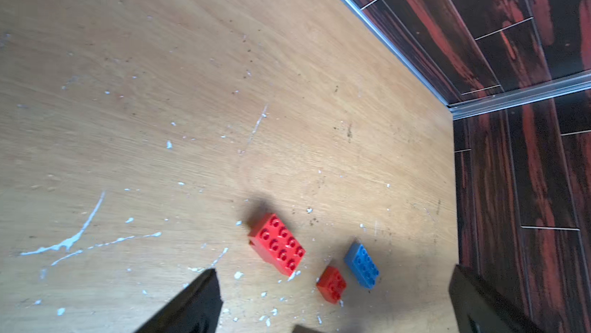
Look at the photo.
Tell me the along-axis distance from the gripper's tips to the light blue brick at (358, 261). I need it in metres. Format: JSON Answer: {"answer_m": 0.198}
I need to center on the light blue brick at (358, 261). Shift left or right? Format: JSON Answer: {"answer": "right"}
